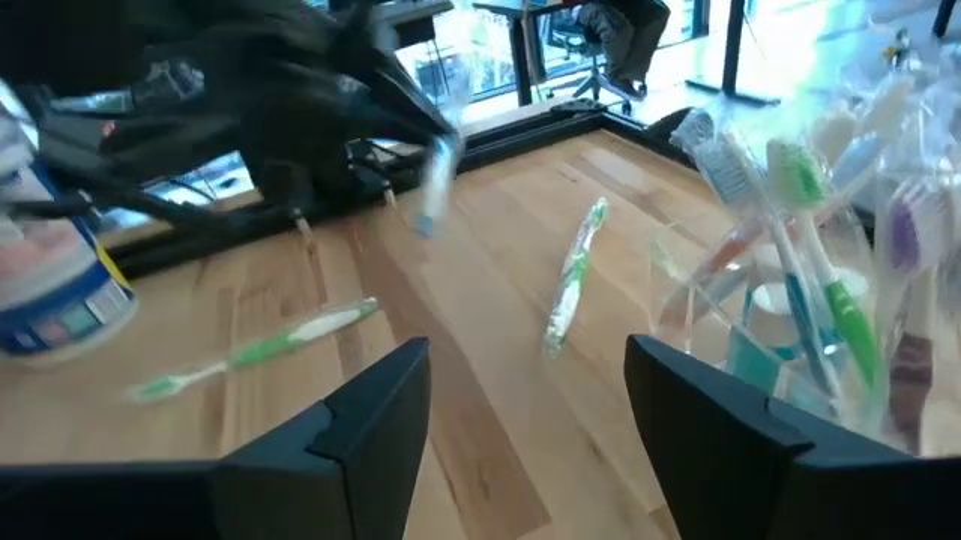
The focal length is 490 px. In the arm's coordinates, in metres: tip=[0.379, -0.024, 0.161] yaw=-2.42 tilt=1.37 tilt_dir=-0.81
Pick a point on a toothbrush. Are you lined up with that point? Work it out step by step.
Toothbrush: at (165, 387)
Spot straight below the gripper: below the image
Error right in the image ≈ -0.297 m
Error up in the image ≈ 0.186 m
Image right, in the arm's axes = (cos(yaw), sin(yaw)) = (cos(-2.42), sin(-2.42)) = (-0.751, -0.661)
Image up, in the arm's axes = (-sin(yaw), cos(yaw)) = (0.661, -0.751)
Move = error right × image right + error up × image up = -0.297 × (-0.751, -0.661) + 0.186 × (0.661, -0.751) = (0.346, 0.057) m
Target = tip + move = (0.379, -0.024) + (0.346, 0.057) = (0.725, 0.033) m
Distance to move = √(0.346² + 0.057²) = 0.351 m
Lined up (within 0.02 m)? 0.351 ≥ 0.02, so no
